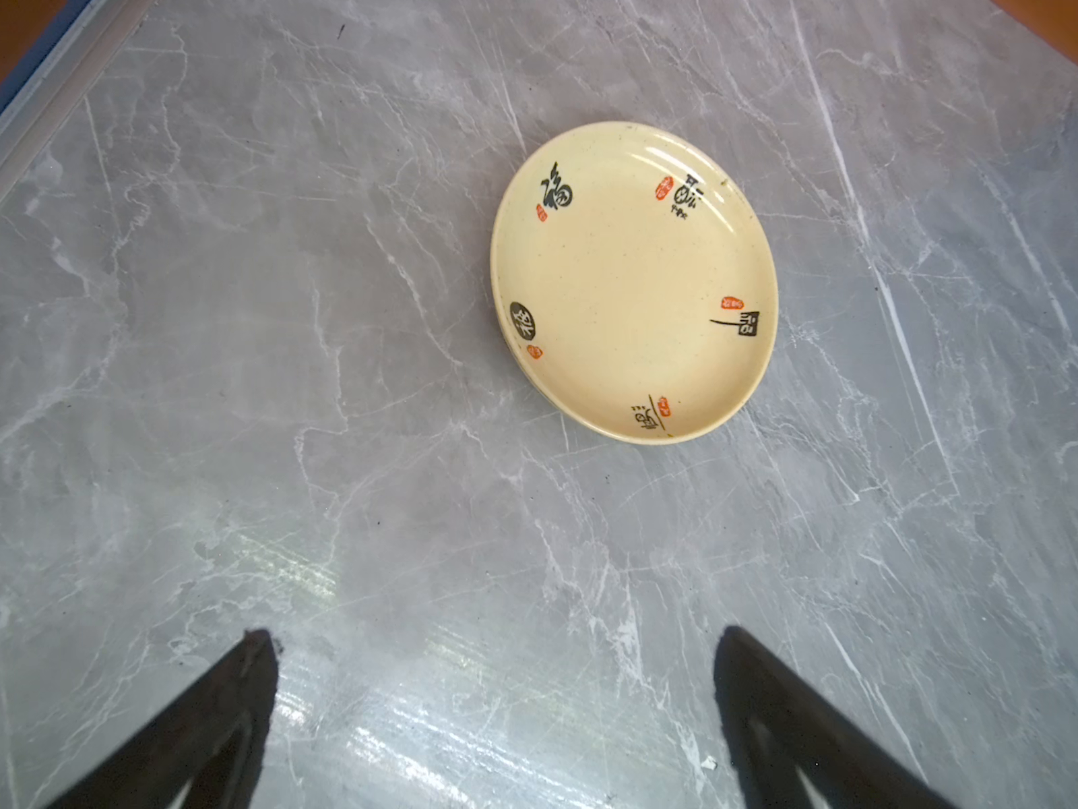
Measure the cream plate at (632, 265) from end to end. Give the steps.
Physical size: about 15.2 cm
Edge pixels: (600, 123), (668, 443)
Size in pixels = sqrt((668 - 600)^2 + (443 - 123)^2) = 327 px
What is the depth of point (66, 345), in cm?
19.6
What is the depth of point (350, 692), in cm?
19.8
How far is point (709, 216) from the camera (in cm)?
24.4
